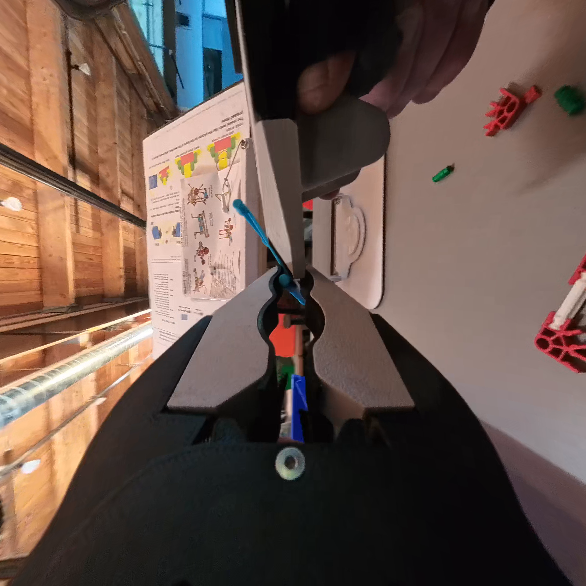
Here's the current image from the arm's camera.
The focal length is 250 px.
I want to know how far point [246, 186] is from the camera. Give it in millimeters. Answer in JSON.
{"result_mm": 305}
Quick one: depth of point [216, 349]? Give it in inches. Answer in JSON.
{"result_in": 3.2}
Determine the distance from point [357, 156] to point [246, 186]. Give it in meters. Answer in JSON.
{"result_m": 0.229}
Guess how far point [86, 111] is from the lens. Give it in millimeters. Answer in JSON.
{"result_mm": 3693}
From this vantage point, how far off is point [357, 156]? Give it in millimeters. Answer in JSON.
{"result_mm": 105}
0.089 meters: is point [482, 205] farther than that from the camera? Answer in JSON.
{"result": true}
